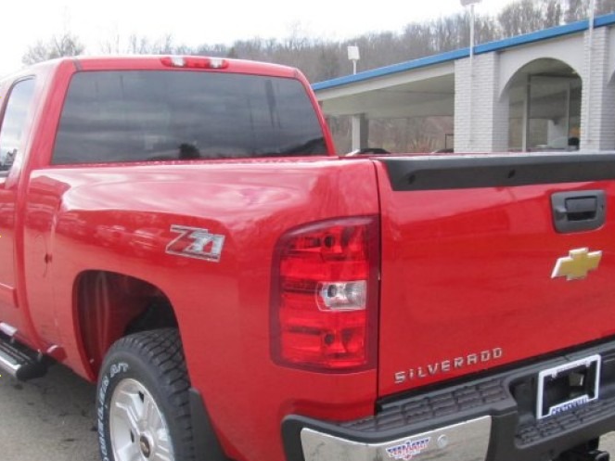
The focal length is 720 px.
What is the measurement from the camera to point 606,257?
2.67 m

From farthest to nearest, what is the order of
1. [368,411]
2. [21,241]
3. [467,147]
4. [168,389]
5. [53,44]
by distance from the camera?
1. [53,44]
2. [467,147]
3. [21,241]
4. [168,389]
5. [368,411]

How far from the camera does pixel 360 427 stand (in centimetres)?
207

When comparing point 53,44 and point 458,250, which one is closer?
point 458,250

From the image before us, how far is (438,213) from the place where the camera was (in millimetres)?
2192

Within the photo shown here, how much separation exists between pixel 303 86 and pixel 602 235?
8.02 feet

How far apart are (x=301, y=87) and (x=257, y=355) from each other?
9.08 ft

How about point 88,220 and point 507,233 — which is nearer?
point 507,233

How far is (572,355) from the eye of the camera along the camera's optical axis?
2.63 metres

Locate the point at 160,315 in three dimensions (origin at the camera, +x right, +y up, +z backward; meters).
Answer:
(-0.68, -0.39, -3.26)

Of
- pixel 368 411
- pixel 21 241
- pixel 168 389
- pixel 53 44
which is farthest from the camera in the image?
pixel 53 44

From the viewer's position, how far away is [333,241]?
2.04m

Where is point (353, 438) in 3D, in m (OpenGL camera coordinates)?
(0.13, -0.59, -2.02)

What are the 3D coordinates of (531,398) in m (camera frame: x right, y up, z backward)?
(0.78, -0.58, -2.48)

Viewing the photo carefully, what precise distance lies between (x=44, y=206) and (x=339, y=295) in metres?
1.90

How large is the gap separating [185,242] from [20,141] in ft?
6.05

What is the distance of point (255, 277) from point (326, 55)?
50016mm

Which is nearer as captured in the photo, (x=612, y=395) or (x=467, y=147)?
(x=612, y=395)

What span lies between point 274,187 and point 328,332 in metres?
0.47

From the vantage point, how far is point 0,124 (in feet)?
13.8

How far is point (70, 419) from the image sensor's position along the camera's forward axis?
4.31m

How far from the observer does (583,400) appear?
8.72 ft

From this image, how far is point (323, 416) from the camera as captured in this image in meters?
2.10
